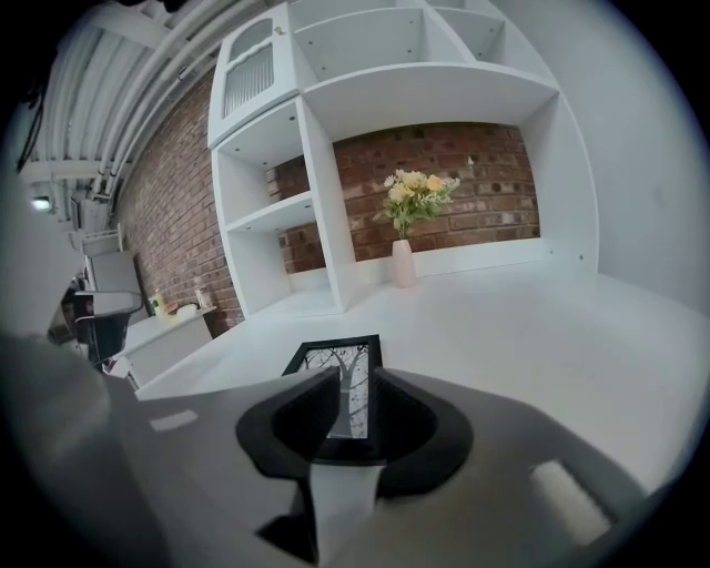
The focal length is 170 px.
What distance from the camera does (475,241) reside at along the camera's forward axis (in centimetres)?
52.6

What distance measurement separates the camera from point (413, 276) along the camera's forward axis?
421 millimetres

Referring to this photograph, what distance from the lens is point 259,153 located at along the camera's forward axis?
1.272ft

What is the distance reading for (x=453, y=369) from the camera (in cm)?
14.7

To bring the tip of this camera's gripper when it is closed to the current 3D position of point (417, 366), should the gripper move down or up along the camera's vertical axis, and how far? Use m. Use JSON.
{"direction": "down", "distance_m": 0.037}

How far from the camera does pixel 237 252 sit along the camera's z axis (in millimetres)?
381

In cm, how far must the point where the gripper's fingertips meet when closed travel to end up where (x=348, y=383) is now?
7.2

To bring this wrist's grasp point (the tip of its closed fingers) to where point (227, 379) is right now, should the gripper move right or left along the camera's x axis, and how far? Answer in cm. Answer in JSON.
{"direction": "left", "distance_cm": 16.9}

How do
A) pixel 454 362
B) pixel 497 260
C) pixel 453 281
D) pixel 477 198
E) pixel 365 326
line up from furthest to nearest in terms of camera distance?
pixel 477 198, pixel 497 260, pixel 453 281, pixel 365 326, pixel 454 362

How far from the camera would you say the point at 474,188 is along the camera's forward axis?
0.478 meters

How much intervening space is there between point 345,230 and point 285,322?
0.287 m

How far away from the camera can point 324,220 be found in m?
0.301

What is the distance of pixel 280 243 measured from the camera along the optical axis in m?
0.657

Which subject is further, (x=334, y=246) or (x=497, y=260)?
(x=497, y=260)

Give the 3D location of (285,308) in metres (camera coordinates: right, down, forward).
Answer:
(-0.183, 0.067, 0.418)

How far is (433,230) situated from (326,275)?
0.409 metres

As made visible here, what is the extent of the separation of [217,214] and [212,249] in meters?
0.578

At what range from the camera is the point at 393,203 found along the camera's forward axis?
401 mm

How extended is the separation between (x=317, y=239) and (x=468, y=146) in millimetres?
675

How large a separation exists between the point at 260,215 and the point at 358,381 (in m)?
0.360

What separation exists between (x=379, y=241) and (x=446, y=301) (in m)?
0.353

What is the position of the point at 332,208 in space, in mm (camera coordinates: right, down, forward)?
(-52, -172, 359)

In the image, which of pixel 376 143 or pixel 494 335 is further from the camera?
pixel 376 143

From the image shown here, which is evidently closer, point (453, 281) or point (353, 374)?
point (353, 374)

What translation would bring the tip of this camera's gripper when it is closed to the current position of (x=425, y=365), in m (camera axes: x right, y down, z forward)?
(0.083, 0.036, 0.057)

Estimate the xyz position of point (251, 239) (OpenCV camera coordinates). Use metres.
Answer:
(-0.301, -0.129, 0.429)

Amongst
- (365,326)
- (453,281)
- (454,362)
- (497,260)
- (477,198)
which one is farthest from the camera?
(477,198)
